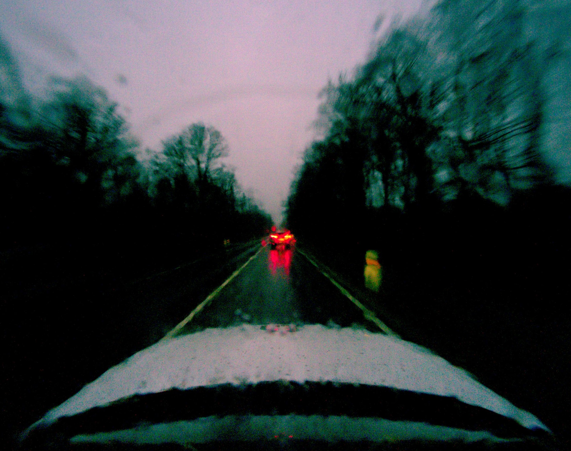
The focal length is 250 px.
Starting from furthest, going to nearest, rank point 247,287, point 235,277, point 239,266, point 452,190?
point 452,190 → point 239,266 → point 235,277 → point 247,287

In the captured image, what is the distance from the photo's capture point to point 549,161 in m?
10.9

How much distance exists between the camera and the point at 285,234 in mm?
22593

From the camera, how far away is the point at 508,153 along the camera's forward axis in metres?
11.0

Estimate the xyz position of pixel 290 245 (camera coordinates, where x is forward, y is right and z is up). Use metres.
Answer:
(22.52, 0.38, -1.86)

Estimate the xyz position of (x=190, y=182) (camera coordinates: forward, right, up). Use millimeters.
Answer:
(32354, -12748, 5527)

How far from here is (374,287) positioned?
21.0ft

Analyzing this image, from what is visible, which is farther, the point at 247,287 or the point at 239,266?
the point at 239,266

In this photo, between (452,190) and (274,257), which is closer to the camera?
(452,190)

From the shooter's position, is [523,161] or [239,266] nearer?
[239,266]

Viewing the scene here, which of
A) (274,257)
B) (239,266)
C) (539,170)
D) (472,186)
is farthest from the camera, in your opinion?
(274,257)

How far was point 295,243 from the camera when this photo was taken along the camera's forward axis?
74.1 ft

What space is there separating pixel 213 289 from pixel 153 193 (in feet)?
80.8

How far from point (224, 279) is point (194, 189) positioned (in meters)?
26.8

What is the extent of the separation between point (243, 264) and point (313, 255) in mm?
6336

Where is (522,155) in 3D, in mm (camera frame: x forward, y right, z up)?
(11393, 10450, 3045)

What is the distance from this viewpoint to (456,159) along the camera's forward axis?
11.2 metres

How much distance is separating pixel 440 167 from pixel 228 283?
13.5m

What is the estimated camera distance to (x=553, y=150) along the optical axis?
10624 mm

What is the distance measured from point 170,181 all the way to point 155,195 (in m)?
4.94

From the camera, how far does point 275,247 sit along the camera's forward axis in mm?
22439

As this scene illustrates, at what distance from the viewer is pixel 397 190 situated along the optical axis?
26.7m

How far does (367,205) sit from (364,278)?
2044cm
